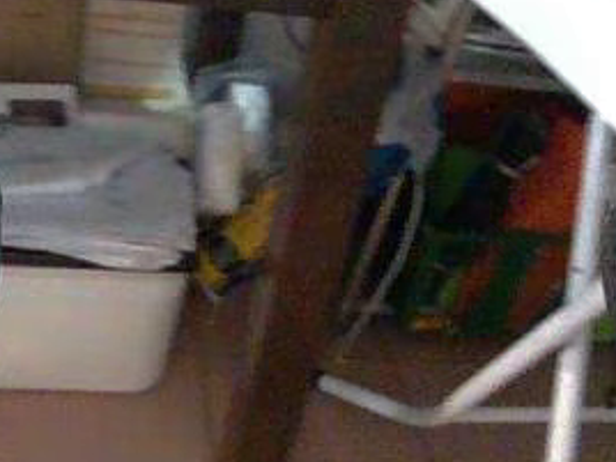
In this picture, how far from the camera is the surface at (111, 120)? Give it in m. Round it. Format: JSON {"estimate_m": 1.17}
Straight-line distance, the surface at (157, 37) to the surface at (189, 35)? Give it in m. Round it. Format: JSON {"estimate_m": 0.09}
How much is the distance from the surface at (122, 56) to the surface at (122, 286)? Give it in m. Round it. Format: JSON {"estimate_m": 0.32}
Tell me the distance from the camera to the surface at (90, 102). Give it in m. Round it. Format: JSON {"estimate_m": 1.18}
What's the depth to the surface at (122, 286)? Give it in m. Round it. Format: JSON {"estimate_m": 1.06}
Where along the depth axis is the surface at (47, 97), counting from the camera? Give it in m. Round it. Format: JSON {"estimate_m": 1.11}
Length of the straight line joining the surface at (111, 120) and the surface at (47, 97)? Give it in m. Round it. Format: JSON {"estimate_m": 0.09}
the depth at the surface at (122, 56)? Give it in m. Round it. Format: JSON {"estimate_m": 1.19}
